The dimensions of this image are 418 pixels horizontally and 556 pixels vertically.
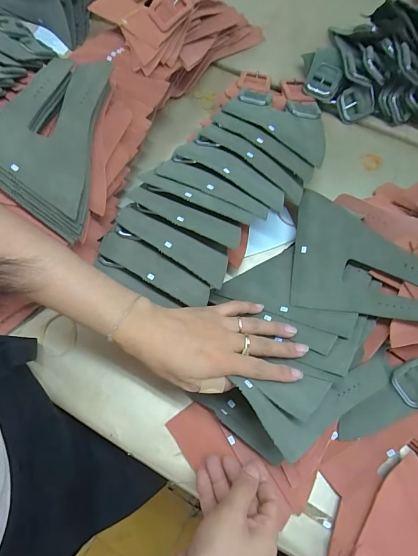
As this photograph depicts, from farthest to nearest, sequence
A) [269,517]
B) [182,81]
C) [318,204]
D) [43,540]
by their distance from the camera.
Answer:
[182,81], [318,204], [43,540], [269,517]

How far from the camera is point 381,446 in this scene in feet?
1.19

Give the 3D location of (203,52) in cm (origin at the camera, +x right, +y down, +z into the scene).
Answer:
(-0.9, -33.7, 51.9)

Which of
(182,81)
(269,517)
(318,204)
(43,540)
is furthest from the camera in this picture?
(182,81)

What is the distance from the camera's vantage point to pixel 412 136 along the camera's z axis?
490mm

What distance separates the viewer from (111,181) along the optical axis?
1.457 ft

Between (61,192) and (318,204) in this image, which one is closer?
(61,192)

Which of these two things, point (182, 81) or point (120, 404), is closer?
point (120, 404)

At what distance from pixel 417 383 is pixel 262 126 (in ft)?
1.12

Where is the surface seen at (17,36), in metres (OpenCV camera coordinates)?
(-0.297, -0.375, 0.539)

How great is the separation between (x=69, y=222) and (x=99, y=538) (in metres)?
1.07

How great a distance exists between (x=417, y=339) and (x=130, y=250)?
1.081ft

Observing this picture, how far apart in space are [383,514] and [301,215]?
0.32m

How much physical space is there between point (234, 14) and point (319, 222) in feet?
1.18

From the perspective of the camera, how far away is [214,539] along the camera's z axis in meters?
0.26

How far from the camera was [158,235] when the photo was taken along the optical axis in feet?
1.32

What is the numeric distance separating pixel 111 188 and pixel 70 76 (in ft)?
0.46

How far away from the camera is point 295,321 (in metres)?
0.38

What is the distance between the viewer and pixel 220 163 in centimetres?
41.6

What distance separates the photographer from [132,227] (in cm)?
41.3

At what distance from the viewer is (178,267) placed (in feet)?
1.30

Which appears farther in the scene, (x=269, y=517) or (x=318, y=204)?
(x=318, y=204)

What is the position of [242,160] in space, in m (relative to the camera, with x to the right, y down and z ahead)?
(0.041, -0.142, 0.421)
